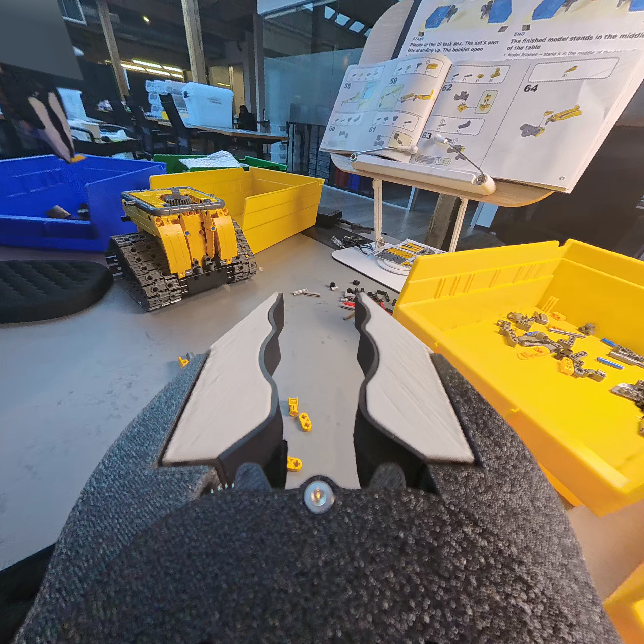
depth from camera for the spot at pixel 374,547
In cm, please. Round it. Leave out the unit. -> 5
Which is at a greater distance from the camera, the spot at pixel 99,149 or the spot at pixel 0,225? -> spot at pixel 99,149
what is distance between the spot at pixel 99,149 and the spot at pixel 459,418
In cm, please. Round it. Leave out the unit. -> 246
Which sits closer to the camera, the spot at pixel 620,193 or the spot at pixel 1,402, in this frame? -> spot at pixel 1,402
Between the spot at pixel 0,225 and the spot at pixel 1,402, what's the distance? In cm, please. Round it. Leave out the unit. -> 36
The spot at pixel 301,544 is how far from the camera? In cm, please. Round it. Leave out the unit. -> 5
How much distance separates the camera from the spot at pixel 459,418? In cm, please. Round it. Leave out the unit. -> 7
